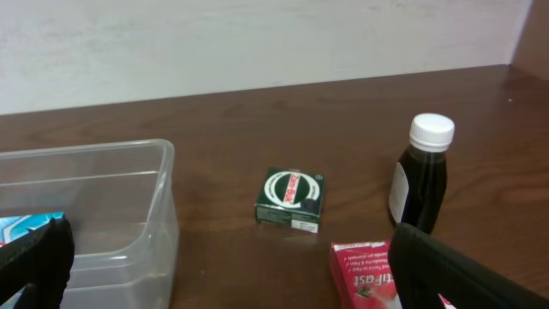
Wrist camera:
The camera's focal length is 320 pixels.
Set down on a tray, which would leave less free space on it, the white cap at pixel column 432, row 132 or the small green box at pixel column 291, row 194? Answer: the small green box
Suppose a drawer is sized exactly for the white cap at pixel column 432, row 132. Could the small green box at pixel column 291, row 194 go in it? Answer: no
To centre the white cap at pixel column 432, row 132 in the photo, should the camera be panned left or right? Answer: right
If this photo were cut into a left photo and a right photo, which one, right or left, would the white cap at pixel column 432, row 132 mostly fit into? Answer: right
